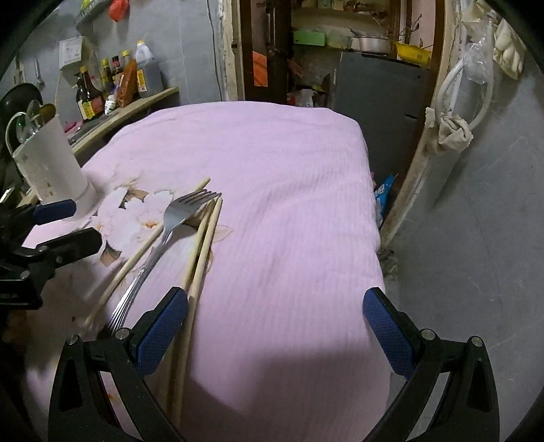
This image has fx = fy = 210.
Report the point-to-point distance between pixel (266, 204) and pixel (270, 143).
A: 17.1 cm
B: 6.8 cm
C: 10.8 cm
D: 4.3 cm
C
What is the distance between the camera and pixel (151, 138)?
A: 51.1 cm
B: 26.9 cm
B
does pixel (306, 220) exceed 40 cm in distance from the camera
A: No
B: Yes
A
Has pixel (237, 300) got more than 9 cm of space between it and the camera?
A: No
B: Yes
B
how far away is pixel (392, 312) from the camera in this shot
A: 8.1 cm
B: 22.8 cm
C: 13.6 cm
D: 4.8 cm
A
Is pixel (270, 143) at less than 30 cm from the camera?
A: Yes
B: No
A
